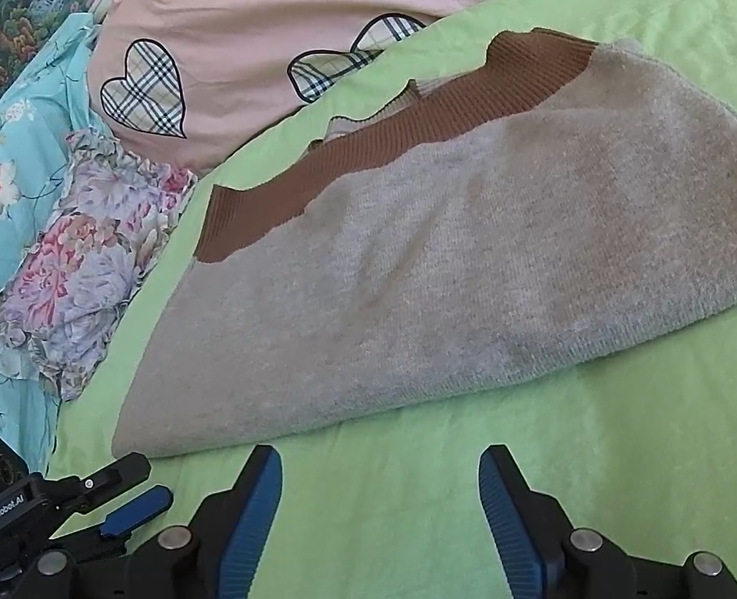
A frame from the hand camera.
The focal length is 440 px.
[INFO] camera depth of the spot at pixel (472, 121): 0.286 meters
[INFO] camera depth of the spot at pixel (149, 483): 0.277 meters
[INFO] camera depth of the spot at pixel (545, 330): 0.155 meters
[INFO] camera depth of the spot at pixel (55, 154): 0.608 meters
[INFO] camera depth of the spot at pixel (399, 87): 0.429 meters
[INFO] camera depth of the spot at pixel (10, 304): 0.505 meters
